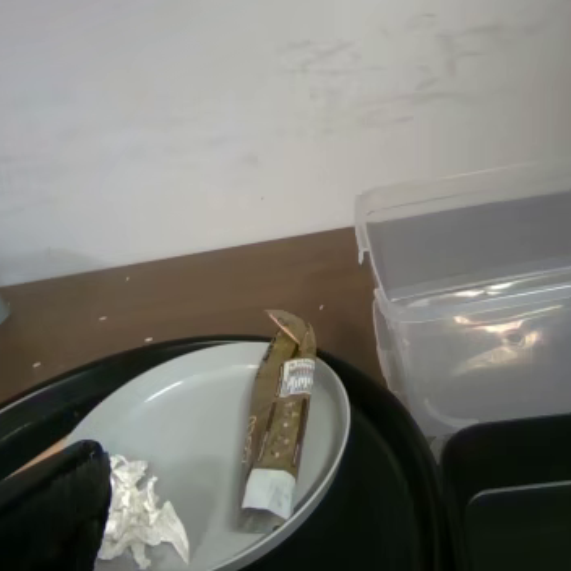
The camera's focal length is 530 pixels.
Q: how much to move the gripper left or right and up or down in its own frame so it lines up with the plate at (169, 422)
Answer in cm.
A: The sideways and vertical offset from the gripper's axis to the plate at (169, 422) is 13.3 cm to the left and 17.3 cm down.
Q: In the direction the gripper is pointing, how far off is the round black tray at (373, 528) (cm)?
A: Close to 12.4 cm.
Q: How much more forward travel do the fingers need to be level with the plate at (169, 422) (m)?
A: Something like 0.219 m.
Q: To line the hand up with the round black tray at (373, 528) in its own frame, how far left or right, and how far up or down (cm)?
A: It's 0.8 cm to the right and 16.3 cm down in the gripper's frame.
